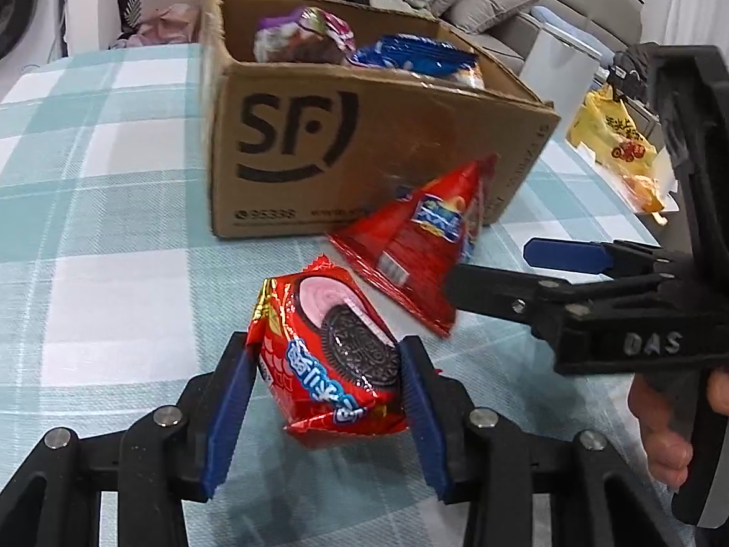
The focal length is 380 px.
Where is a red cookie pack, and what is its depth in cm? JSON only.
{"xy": [327, 364], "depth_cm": 10.3}
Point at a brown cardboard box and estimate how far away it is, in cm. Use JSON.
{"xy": [310, 148], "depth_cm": 20.7}
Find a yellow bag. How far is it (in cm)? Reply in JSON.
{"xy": [603, 123], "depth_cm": 78.7}
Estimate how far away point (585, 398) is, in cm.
21.3
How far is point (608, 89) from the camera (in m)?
0.851
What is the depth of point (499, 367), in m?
0.222
